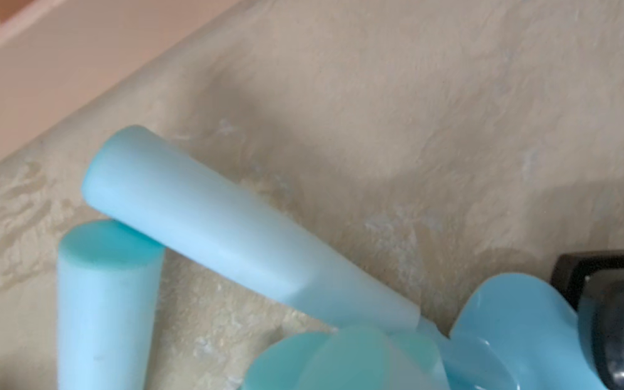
The point at 364,278 lies at roughly 13 centimeters from the camera.
Seen from the camera, the point at 16,225 lies at a depth of 21 centimeters.
The range from the camera to the point at 81,119 is 19 centimeters.
